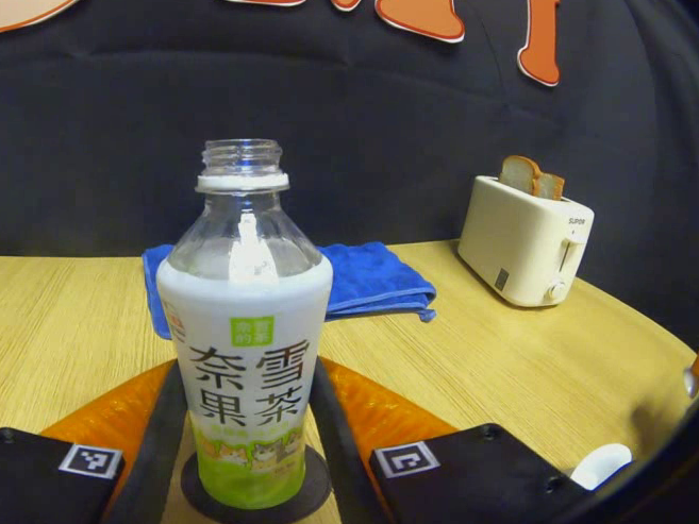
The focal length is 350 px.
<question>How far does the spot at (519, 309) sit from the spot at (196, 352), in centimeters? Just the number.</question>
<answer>48.4</answer>
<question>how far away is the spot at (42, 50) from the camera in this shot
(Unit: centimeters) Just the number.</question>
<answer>20.8</answer>
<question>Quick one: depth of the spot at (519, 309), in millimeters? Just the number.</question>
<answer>467</answer>
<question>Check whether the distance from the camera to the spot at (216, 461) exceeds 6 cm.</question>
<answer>Yes</answer>
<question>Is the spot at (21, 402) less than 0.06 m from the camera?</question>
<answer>No</answer>
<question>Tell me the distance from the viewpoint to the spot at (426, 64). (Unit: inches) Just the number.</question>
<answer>17.8</answer>
